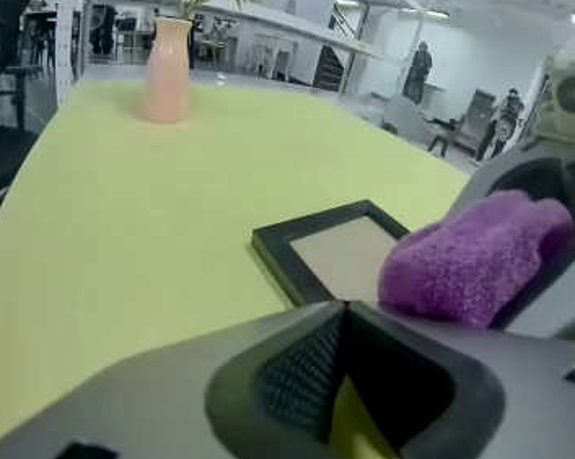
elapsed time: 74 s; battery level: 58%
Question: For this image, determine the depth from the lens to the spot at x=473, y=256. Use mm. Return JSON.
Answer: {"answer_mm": 63}

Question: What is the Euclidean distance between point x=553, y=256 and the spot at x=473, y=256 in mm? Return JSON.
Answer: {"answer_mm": 30}

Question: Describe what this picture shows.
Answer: A close-up view past a robot gripper shows a table with a dark-framed rectangular object, a fuzzy purple item held by another gripper and a vase, with a large indoor workspace behind.

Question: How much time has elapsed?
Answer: The elapsed time is 74 s.

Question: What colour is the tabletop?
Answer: The tabletop is yellow-green.

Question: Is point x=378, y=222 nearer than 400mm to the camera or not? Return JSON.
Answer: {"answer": true}

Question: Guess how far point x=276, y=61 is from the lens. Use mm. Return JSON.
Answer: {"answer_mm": 3994}

